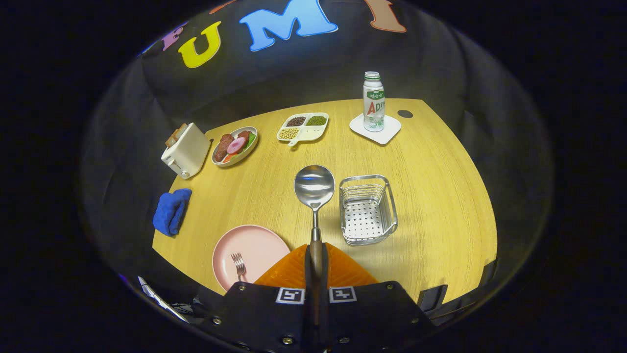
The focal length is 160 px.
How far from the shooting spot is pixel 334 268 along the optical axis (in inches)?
3.77

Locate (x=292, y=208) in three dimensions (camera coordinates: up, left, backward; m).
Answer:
(-0.076, 0.057, -0.348)

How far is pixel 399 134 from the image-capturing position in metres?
0.429

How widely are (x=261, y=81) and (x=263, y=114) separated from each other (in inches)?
8.30

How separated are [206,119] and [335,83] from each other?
2.391 feet

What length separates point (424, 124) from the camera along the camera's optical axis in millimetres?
437

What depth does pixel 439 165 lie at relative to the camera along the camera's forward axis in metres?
0.331

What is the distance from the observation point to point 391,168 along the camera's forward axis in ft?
1.188

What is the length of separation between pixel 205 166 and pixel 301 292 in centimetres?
65.7

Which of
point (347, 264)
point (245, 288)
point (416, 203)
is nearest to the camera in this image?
point (245, 288)

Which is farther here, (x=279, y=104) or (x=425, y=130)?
(x=279, y=104)

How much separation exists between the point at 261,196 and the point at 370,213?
0.266m

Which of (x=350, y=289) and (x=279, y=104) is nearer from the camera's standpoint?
(x=350, y=289)

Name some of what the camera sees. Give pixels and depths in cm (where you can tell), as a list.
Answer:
- bench [441,196]: 28.0 cm
- white toaster [186,149]: 41.8 cm
- bottle [373,102]: 36.1 cm
- blue cloth [171,212]
- spoon [314,186]: 16.8 cm
- white coaster [387,132]: 43.2 cm

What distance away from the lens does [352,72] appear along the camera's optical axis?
19.35 inches

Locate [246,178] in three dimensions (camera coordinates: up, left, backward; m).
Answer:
(0.003, 0.214, -0.440)

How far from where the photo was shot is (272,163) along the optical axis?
18.06 inches

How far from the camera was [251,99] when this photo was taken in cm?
60.7
